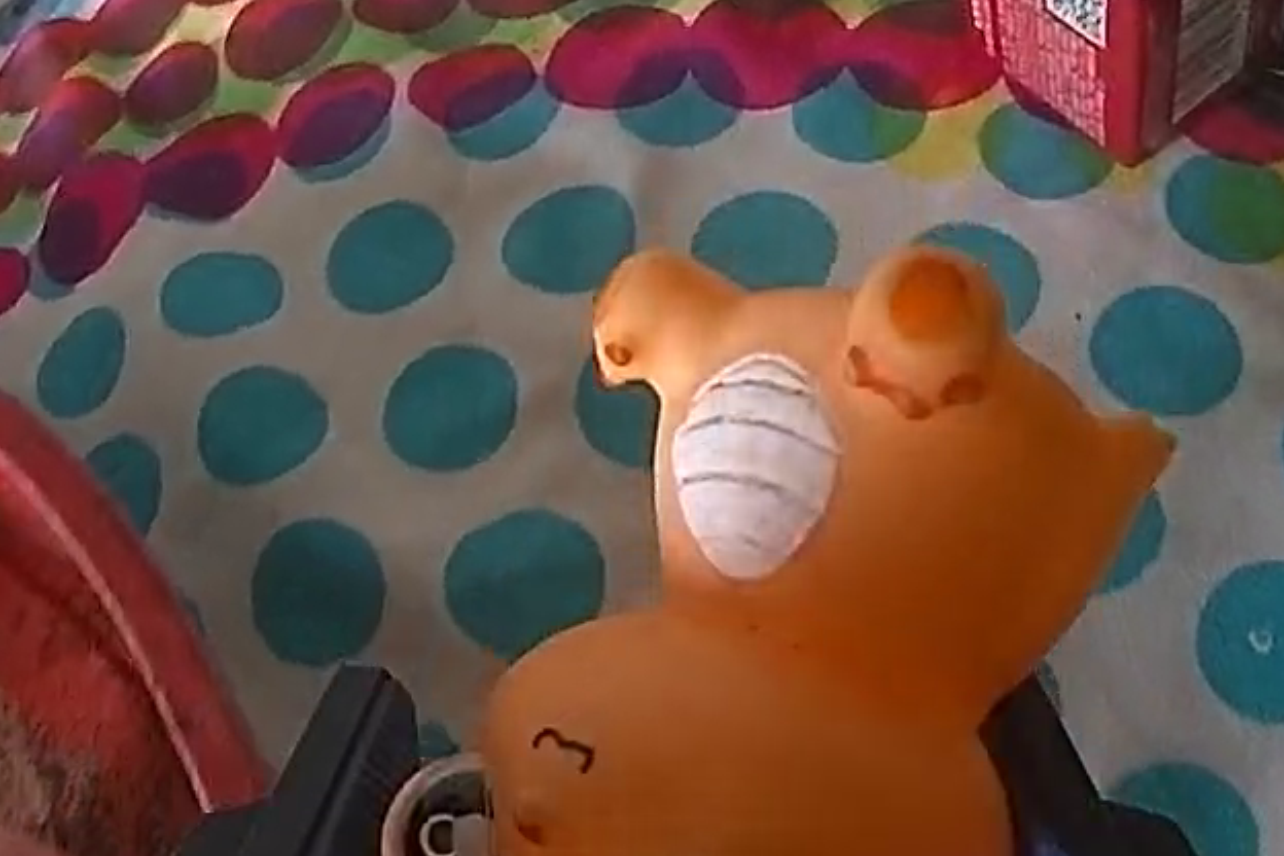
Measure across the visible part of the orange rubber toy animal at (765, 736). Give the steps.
Actual size ≈ 4.2 cm
Opposite edges: (509, 666), (1005, 802)
Size in the image = √((1005 − 509)² + (802 − 666)²) = 514 px
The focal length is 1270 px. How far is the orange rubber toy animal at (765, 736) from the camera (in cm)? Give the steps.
Distance = focal length × actual size ÷ size in the image = 1270 × 4.2 ÷ 514 = 10.4 cm
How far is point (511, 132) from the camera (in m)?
0.24
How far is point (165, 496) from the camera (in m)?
0.21
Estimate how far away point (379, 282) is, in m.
0.23
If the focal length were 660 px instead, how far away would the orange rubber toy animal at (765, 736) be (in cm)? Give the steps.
Distance = focal length × actual size ÷ size in the image = 660 × 4.2 ÷ 514 = 5.4 cm
